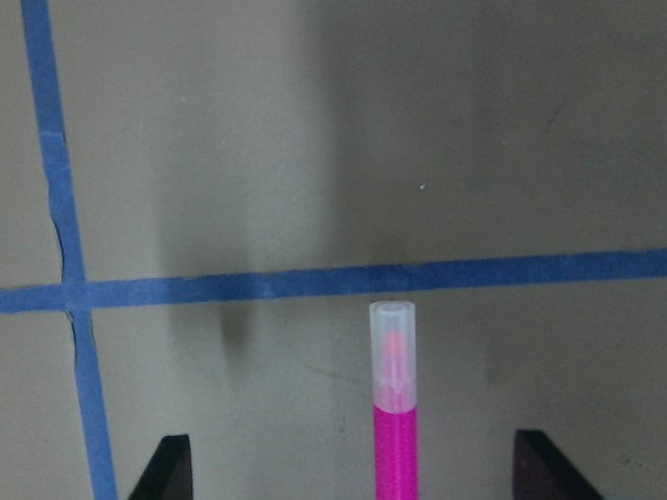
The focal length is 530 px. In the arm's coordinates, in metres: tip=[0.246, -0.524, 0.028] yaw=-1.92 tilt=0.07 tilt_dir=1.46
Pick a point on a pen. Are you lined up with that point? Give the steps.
Pen: pixel (392, 318)
Going straight down, the gripper lands at: (348, 396)
Offset right in the picture ≈ 0.015 m
Offset up in the picture ≈ 0.032 m
Picture right, in the arm's axes = (cos(yaw), sin(yaw)) = (cos(-1.92), sin(-1.92)) = (-0.342, -0.940)
Picture up, in the arm's axes = (-sin(yaw), cos(yaw)) = (0.940, -0.342)
Move = offset right * picture right + offset up * picture up = 0.015 * (-0.342, -0.940) + 0.032 * (0.940, -0.342) = (0.025, -0.025) m
New position = tip + move = (0.246, -0.524) + (0.025, -0.025) = (0.271, -0.549) m
Length of the move = sqrt(0.025^2 + (-0.025)^2) = 0.035 m
Lined up (within 0.02 m)? 0.035 >= 0.02, so no
